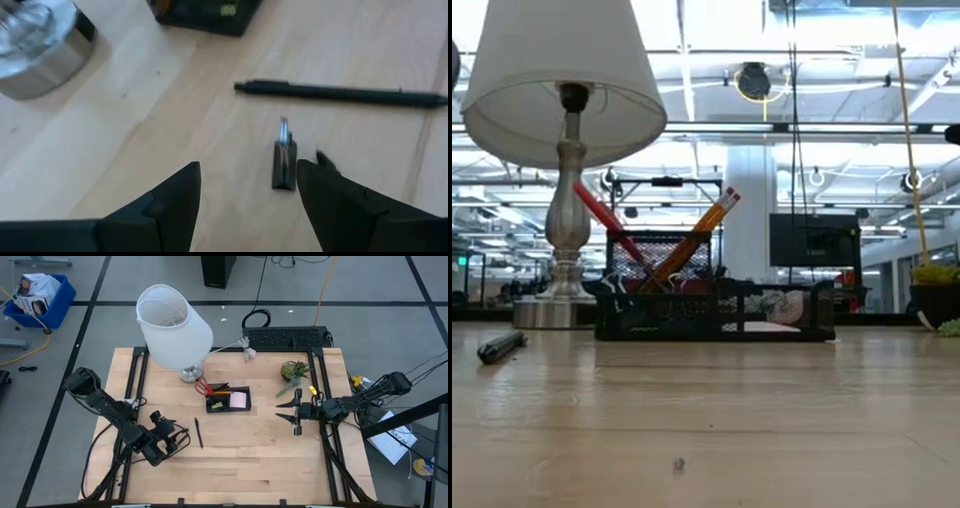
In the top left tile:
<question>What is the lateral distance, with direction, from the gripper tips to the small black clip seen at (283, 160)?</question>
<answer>Right by 2.7 cm.</answer>
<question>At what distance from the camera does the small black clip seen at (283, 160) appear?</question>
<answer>Approx. 14.6 cm.</answer>
